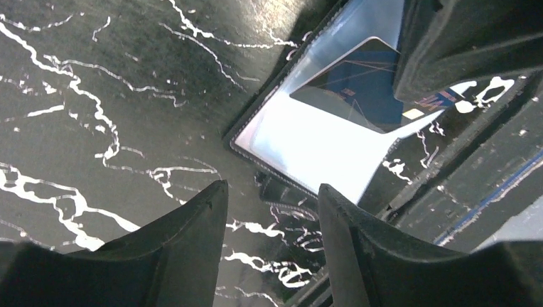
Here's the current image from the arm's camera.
Q: Looking at this photo, what's the depth of pixel <224, 86>?
A: Pixel <224, 86> is at a depth of 16.9 cm.
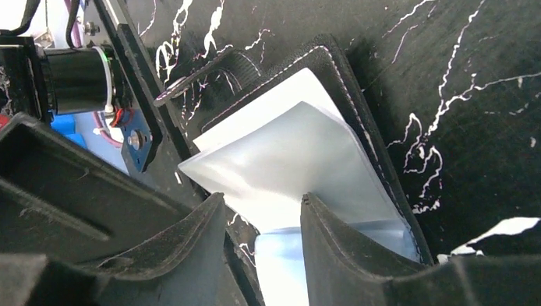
Q: Looking at this photo, what's the depth of pixel <457, 133>?
A: Pixel <457, 133> is at a depth of 10.6 cm.
